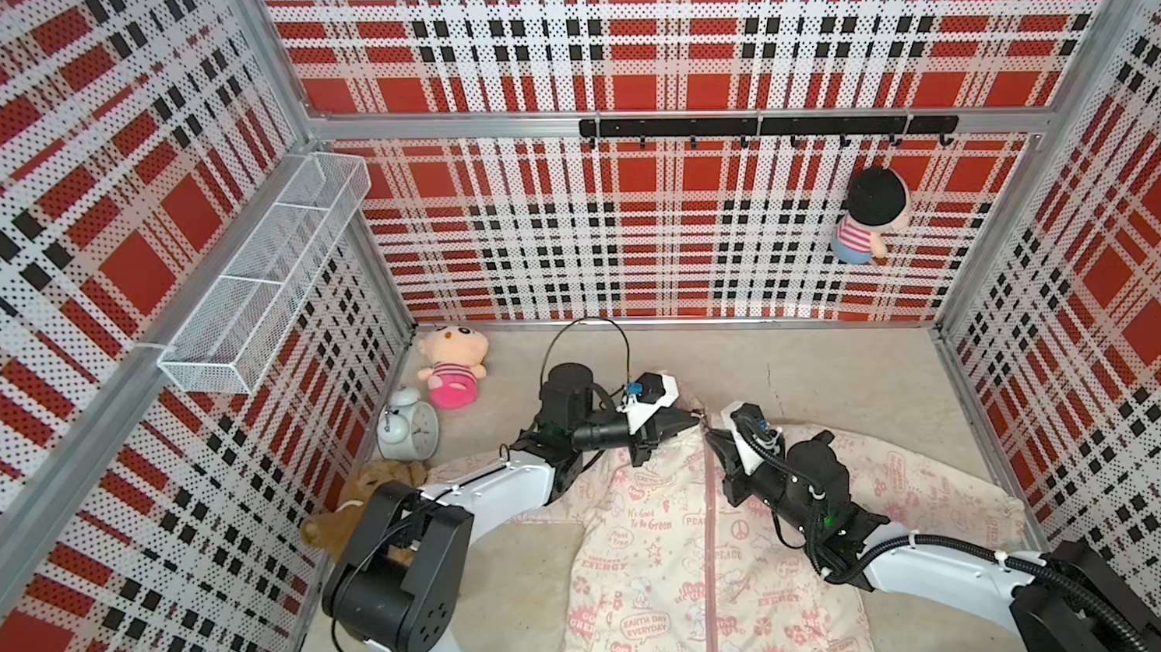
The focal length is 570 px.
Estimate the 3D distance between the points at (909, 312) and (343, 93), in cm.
115.1
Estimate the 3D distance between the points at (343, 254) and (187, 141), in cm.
35.7
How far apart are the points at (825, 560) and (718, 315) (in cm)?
73.2
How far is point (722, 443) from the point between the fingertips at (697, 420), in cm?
5.1
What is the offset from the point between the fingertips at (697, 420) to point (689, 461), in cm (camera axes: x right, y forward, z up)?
-0.7, 6.3, -6.8
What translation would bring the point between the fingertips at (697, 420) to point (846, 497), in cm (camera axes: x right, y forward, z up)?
16.5, -14.3, -8.0
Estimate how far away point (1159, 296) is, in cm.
75.0
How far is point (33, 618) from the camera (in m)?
0.526
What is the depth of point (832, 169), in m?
1.012
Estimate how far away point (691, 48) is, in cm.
84.4
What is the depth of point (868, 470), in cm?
92.7
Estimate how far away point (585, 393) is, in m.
0.709
